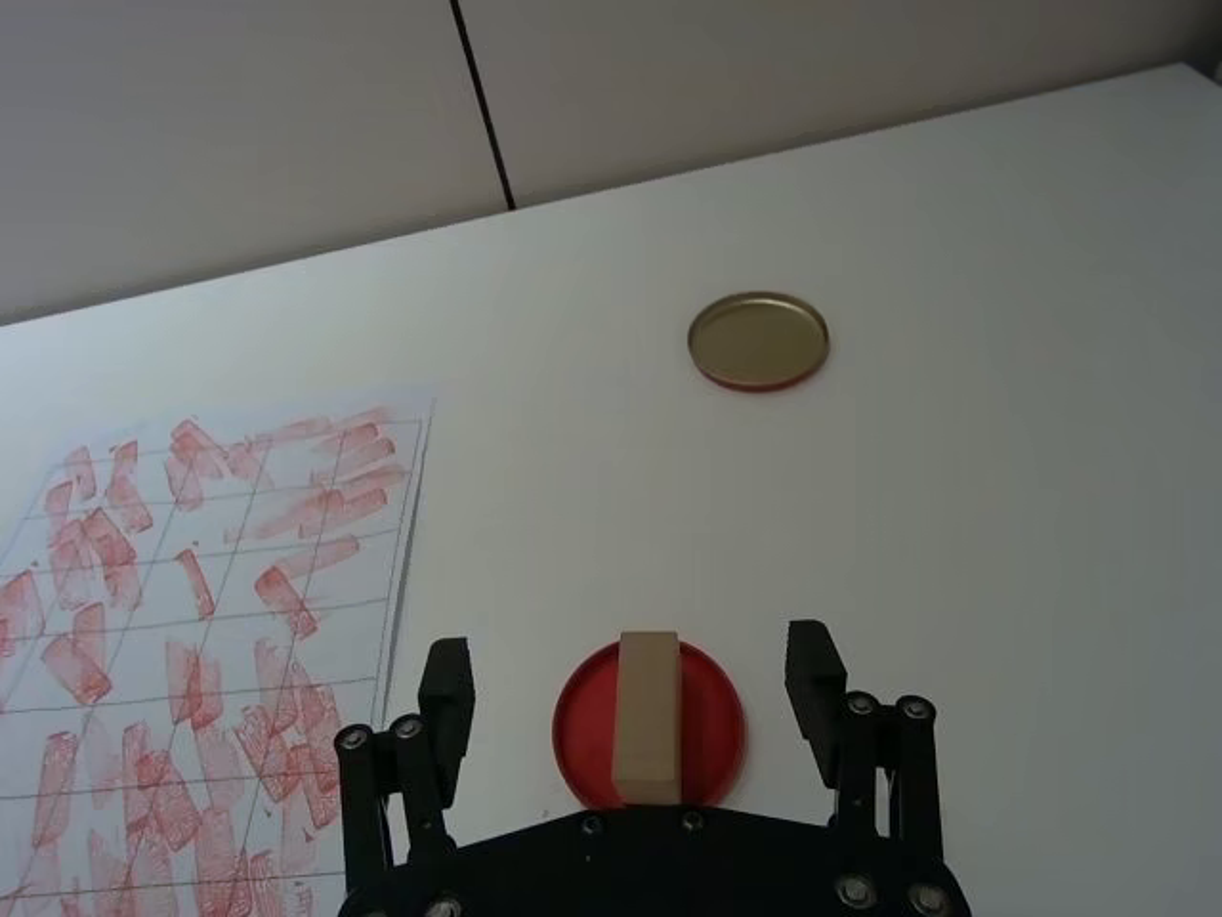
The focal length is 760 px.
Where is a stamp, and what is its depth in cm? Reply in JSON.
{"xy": [648, 711], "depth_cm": 22.5}
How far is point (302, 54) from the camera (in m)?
0.38
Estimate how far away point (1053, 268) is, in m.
0.38
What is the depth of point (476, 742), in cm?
26.8
